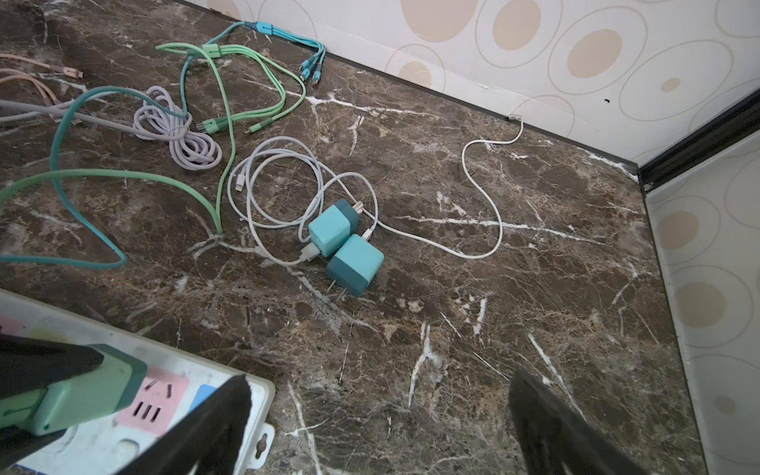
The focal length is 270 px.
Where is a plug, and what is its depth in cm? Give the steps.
Location: (336, 223)
Edge pixels: (314, 244), (355, 210)
Apparent size = √((355 - 314)² + (244 - 210)²) = 53 px
Real size ≈ 5.0 cm
Distance from the camera = focal length × real size / apparent size = 270 × 5.0 / 53 = 25.5 cm
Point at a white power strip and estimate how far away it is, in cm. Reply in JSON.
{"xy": [101, 444], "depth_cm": 17.1}
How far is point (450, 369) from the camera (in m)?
0.252
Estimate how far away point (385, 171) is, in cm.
33.9
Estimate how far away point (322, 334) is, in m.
0.247
